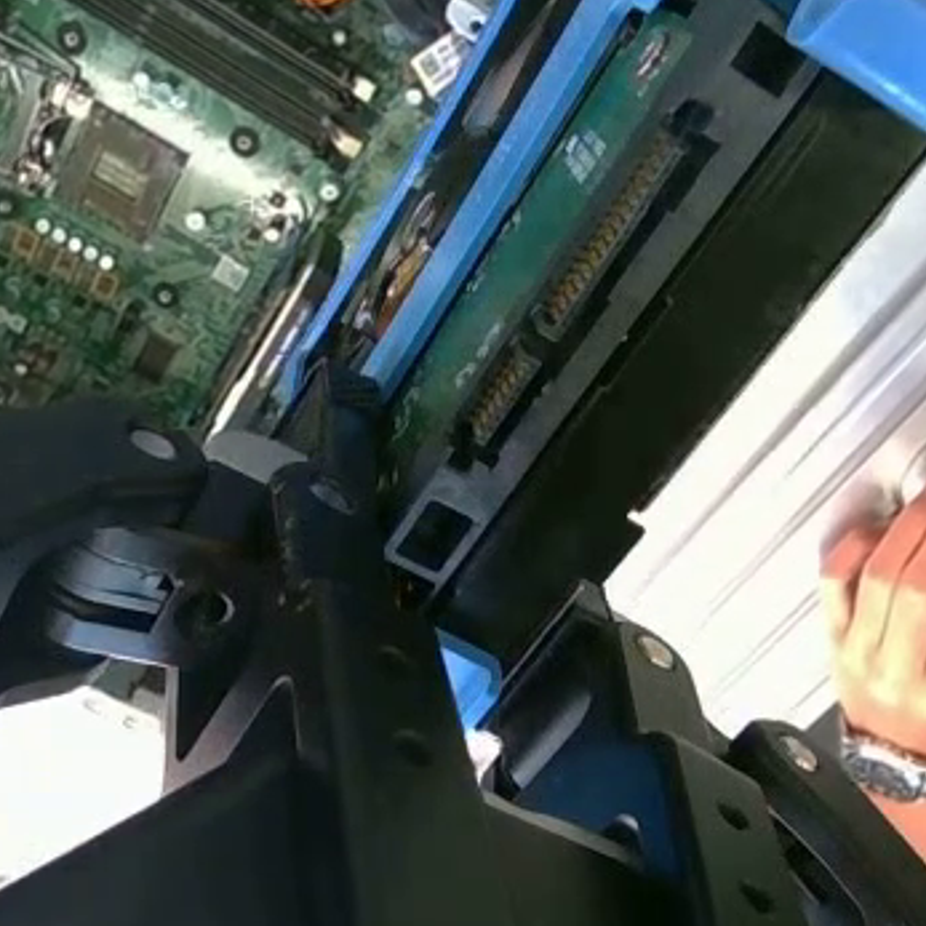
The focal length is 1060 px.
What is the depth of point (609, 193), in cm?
11.7
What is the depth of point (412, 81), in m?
0.403
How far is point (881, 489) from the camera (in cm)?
50.5
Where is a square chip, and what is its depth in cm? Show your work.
Position in the image: (118, 174)
Endpoints: (72, 147), (167, 196)
Size in the image = sqrt((167 - 72)^2 + (196 - 147)^2) = 107 px
Actual size ≈ 4.2 cm
Depth = focal length * actual size / size in the image = 1060 * 4.2 / 107 = 41.6 cm
